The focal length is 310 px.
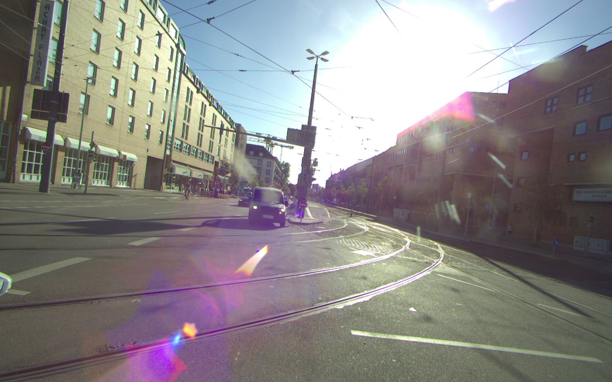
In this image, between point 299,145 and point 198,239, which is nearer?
point 198,239

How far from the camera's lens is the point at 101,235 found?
7683 millimetres

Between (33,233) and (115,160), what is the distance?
97.6 feet

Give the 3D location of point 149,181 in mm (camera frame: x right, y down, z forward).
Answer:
(-22393, -2389, 44488)

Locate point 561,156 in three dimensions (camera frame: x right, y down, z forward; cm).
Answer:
(2830, -463, 3504)

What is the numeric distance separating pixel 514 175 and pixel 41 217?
48.2 m

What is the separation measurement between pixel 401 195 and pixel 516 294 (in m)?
65.0

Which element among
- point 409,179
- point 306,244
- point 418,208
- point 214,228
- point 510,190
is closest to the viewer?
point 306,244

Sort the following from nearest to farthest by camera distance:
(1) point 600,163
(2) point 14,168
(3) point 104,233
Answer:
(3) point 104,233 < (2) point 14,168 < (1) point 600,163

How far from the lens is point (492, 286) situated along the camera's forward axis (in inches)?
300

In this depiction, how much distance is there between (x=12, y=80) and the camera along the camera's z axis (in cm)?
2053

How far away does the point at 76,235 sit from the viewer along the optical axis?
23.9ft

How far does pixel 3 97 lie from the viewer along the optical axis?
2006 centimetres

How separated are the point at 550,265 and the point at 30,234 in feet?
57.6

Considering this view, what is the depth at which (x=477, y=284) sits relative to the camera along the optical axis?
7591 millimetres

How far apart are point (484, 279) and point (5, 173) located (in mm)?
28161

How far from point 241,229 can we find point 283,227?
3250mm

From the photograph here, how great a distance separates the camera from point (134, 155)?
36117mm

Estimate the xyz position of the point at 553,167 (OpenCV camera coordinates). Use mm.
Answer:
(28082, -3540, 35840)

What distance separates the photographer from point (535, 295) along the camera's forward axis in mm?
7099

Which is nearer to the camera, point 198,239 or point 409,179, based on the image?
point 198,239

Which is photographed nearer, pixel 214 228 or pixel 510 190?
pixel 214 228

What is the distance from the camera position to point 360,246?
38.1 ft
